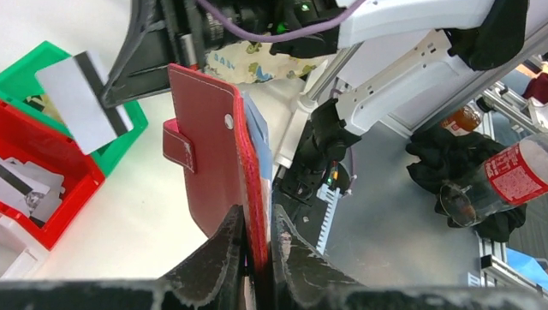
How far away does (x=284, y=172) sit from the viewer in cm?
69.6

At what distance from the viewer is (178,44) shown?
35.0 centimetres

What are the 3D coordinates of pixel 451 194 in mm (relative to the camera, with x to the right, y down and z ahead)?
(395, 89, 832)

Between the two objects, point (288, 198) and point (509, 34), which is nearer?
point (509, 34)

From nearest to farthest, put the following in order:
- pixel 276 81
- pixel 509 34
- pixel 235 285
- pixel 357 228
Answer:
pixel 235 285
pixel 509 34
pixel 357 228
pixel 276 81

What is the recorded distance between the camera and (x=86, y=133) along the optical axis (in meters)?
0.34

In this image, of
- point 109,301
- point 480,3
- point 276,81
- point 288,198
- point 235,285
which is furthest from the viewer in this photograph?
point 276,81

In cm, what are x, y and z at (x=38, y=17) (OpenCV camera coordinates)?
(-40.7, -23.8, 62.8)

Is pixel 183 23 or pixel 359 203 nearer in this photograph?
pixel 183 23

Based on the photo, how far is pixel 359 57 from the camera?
2.938ft

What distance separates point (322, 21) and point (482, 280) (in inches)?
27.38

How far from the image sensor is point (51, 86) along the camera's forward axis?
310 mm

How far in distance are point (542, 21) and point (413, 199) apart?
420mm

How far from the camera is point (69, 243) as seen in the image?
0.47m

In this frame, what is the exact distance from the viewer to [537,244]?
260.4 cm

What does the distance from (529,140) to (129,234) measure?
2.395ft

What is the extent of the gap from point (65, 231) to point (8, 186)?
95mm

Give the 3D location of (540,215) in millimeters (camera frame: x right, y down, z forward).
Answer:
(2030, 462, 2853)

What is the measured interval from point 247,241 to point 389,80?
506 mm

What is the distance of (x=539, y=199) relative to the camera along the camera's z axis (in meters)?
2.98

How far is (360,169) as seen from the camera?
2.650 ft

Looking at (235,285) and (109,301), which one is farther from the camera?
(235,285)

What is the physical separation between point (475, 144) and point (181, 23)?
81.0 cm
